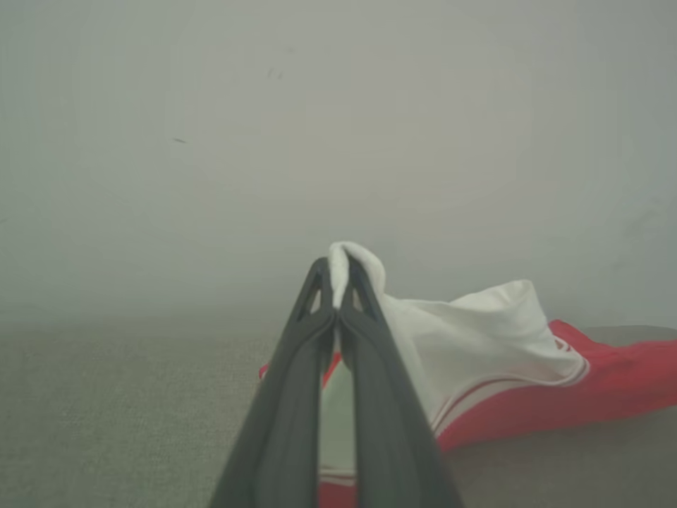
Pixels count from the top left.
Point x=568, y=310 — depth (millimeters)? 718 millimeters
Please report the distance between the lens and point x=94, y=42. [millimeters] 375 millimeters
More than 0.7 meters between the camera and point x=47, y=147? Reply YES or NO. NO
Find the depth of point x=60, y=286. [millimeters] 512 millimeters
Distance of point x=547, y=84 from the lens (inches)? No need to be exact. 19 inches
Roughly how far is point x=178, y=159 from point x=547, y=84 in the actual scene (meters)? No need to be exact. 0.53 meters
